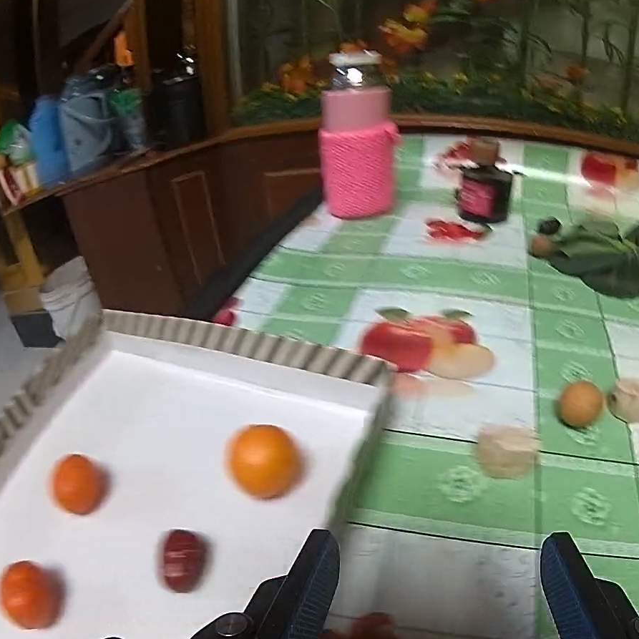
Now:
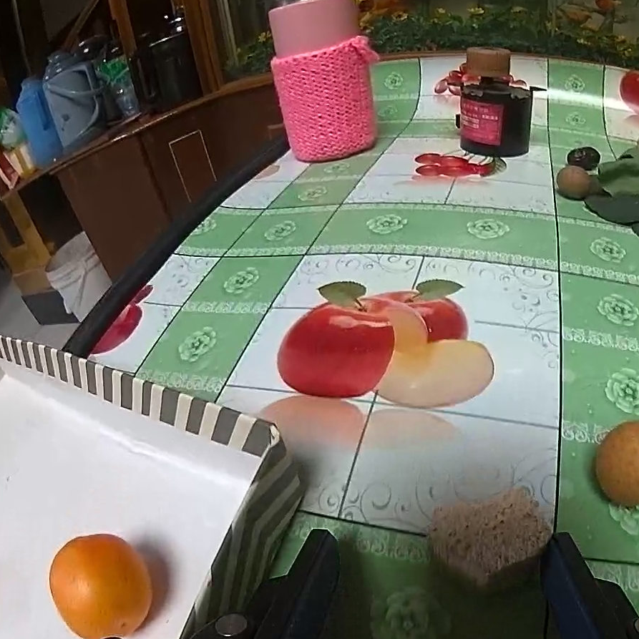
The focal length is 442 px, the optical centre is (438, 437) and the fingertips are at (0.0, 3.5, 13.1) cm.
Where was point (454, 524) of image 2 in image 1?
[483, 433]
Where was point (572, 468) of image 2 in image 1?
[544, 411]
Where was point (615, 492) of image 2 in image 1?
[569, 419]
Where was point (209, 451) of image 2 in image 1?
[335, 388]
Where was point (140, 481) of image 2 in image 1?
[271, 412]
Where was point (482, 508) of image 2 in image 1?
[497, 428]
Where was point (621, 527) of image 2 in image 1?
[574, 439]
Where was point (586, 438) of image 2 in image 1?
[551, 396]
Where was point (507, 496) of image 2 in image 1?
[509, 423]
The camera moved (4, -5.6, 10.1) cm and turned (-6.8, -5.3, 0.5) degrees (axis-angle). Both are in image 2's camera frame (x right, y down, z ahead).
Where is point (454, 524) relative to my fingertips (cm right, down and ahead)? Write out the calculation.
Same point in image 1: (483, 433)
Lens distortion: small
Corrected for the turn = (483, 433) rotated by (6.8, 5.3, -0.5) degrees = (525, 379)
Parallax in y = 379 - 524 = -145 px
Pixels from centre = 379 - 437 = -58 px
Depth = (focal length · move down - pixels from centre · move ahead) / parallax = (442 · (-5.6) - (-58) · 10.1) / (-145) = (-2475.2 - (-585.8)) / (-145) = -1889.4 / (-145) = 13.0 cm
Right of the camera = (x - centre x) · depth / focal length = (454 - 438) · 13.0 / 442 = 0.5 cm
Down from the camera = (y - centre y) · depth / focal length = (524 - 437) · 13.0 / 442 = 2.6 cm
Offset = (right, down, depth) - fingertips = (0.5, 2.6, 13.0) - (0.0, 3.5, 13.1) = (0.5, -0.9, -0.1) cm
Between the fingers? yes
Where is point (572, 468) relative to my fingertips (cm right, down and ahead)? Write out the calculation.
Same point in image 1: (544, 411)
Lens distortion: small
Corrected for the turn = (544, 411) rotated by (6.8, 5.3, -0.5) degrees = (590, 355)
Parallax in y = 355 - 468 = -113 px
Pixels from centre = 355 - 437 = -82 px
Depth = (focal length · move down - pixels from centre · move ahead) / parallax = (442 · (-5.6) - (-82) · 10.1) / (-113) = (-2475.2 - (-828.2)) / (-113) = -1647 / (-113) = 14.6 cm
Right of the camera ≈ 4.6 cm
Down from the camera ≈ 1.1 cm
Offset = (right, down, depth) - fingertips = (4.6, 1.1, 14.6) - (0.0, 3.5, 13.1) = (4.6, -2.4, 1.5) cm
Between the fingers? no
